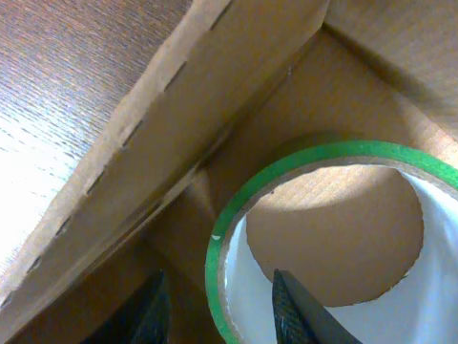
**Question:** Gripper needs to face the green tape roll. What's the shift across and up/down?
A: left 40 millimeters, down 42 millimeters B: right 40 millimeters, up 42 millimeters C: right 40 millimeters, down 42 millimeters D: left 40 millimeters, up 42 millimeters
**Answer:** B

